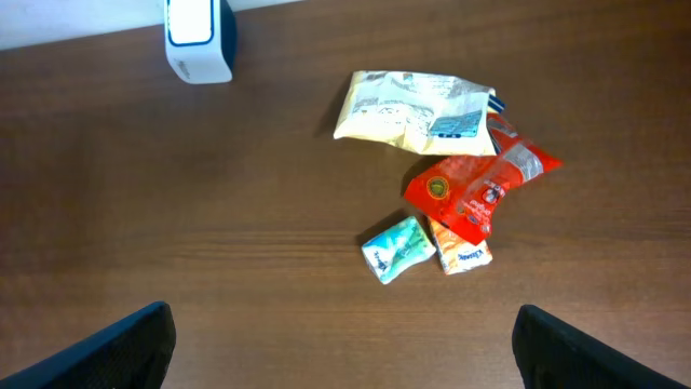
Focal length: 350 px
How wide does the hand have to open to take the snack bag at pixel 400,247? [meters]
Roughly 0.049 meters.
